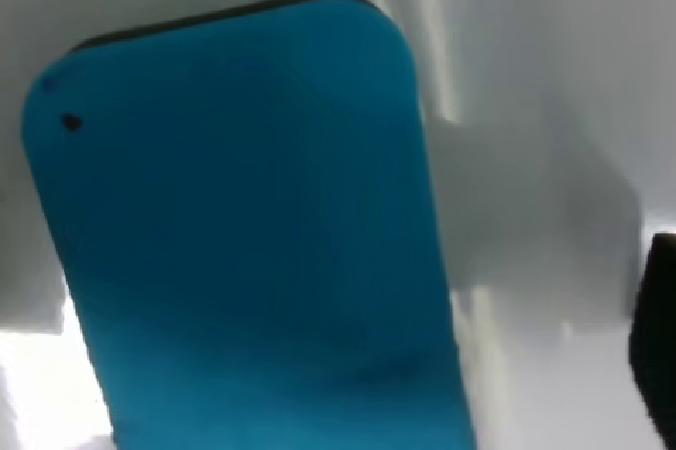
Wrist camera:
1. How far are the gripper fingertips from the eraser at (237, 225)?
Roughly 20 millimetres
